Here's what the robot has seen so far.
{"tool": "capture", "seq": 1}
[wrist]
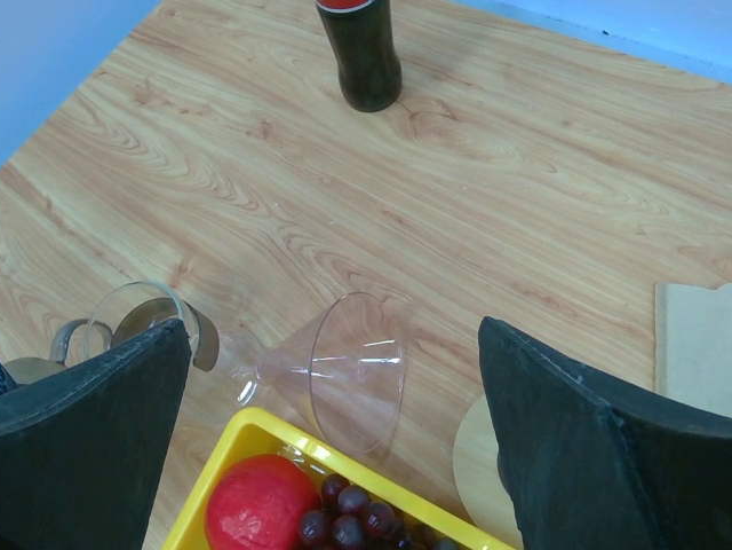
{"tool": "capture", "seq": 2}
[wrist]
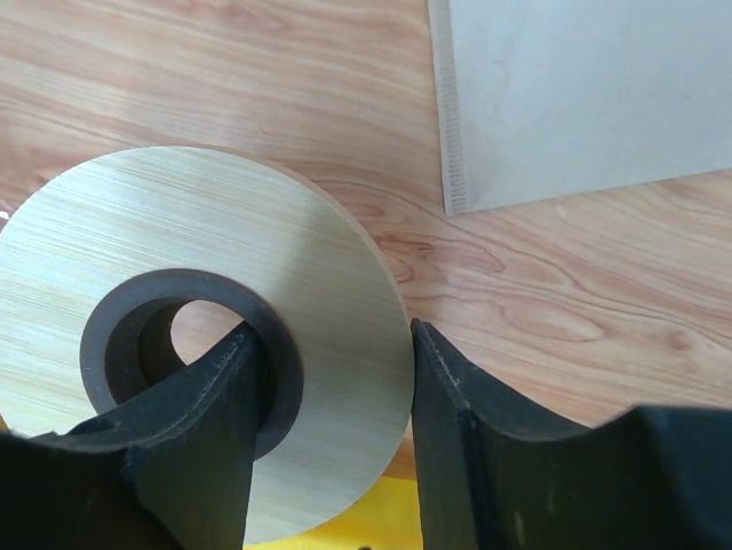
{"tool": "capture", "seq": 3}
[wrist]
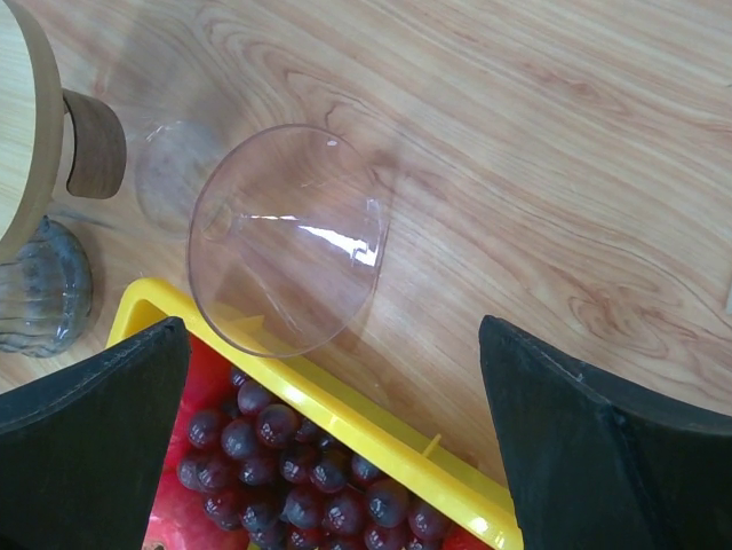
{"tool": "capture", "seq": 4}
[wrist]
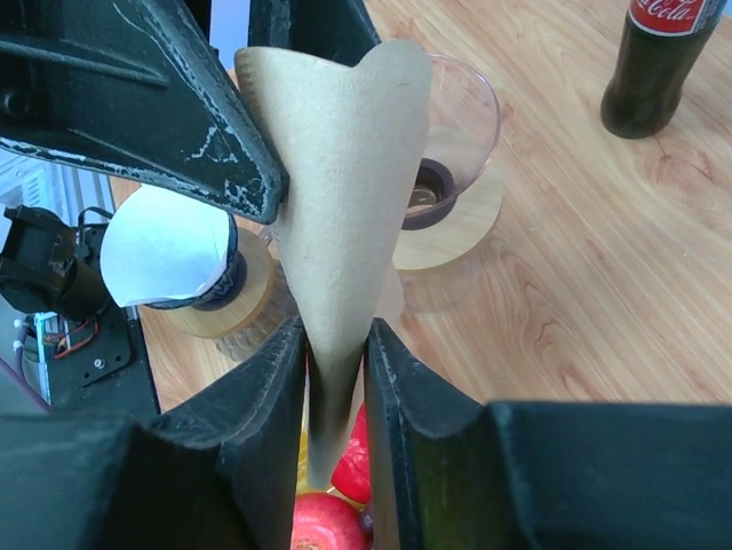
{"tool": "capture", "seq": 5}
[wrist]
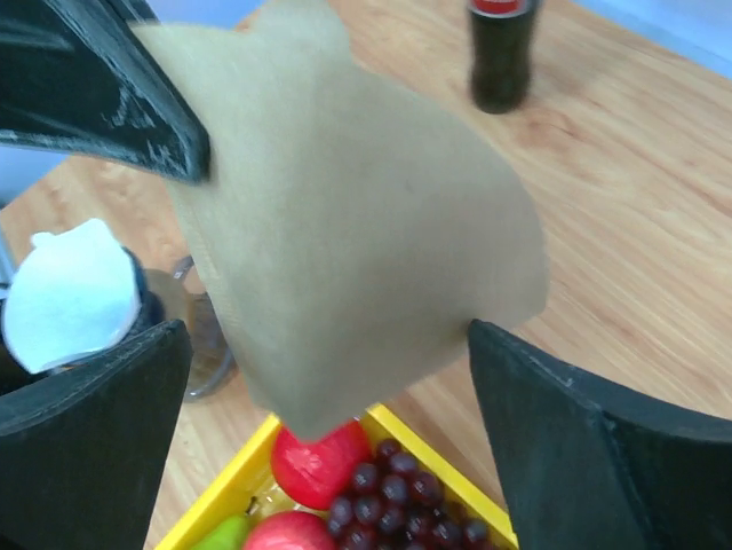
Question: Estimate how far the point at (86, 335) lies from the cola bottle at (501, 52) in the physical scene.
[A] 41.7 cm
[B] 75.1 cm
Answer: [A]

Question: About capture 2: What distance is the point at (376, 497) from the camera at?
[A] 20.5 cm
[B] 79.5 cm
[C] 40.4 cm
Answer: [A]

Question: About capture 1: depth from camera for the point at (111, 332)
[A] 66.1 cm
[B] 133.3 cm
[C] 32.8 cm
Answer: [C]

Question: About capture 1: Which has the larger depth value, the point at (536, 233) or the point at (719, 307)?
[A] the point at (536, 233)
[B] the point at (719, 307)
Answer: [A]

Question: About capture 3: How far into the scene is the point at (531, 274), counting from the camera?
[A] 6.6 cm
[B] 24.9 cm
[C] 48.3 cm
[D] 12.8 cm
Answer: [B]

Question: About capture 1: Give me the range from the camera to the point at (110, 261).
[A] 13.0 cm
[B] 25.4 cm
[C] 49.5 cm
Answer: [C]

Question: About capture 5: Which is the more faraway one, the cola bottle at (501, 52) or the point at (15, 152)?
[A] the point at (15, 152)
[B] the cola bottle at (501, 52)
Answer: [A]

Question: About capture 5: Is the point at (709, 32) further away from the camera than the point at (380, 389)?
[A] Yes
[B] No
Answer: [A]

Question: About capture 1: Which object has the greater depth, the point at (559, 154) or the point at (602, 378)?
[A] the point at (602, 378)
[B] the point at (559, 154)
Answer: [B]

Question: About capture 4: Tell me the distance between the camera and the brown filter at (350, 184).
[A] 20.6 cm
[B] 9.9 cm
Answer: [B]

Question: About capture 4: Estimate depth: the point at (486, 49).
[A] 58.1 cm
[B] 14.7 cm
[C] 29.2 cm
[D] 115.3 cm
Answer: [A]

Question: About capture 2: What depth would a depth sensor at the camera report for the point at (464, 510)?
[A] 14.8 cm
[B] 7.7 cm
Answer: [B]

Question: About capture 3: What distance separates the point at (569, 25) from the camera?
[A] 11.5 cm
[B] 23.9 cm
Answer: [B]

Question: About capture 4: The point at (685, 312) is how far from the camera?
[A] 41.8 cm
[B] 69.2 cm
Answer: [A]

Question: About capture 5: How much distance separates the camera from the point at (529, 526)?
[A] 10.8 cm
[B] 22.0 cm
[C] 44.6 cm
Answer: [A]

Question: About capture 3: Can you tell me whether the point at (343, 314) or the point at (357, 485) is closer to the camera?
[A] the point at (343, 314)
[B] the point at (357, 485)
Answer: [B]

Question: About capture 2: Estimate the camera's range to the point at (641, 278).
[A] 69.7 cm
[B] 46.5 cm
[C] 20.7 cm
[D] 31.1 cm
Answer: [C]

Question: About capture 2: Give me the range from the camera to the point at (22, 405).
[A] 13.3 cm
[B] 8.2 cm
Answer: [A]

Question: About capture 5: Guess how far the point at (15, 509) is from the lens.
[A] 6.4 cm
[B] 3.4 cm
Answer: [A]

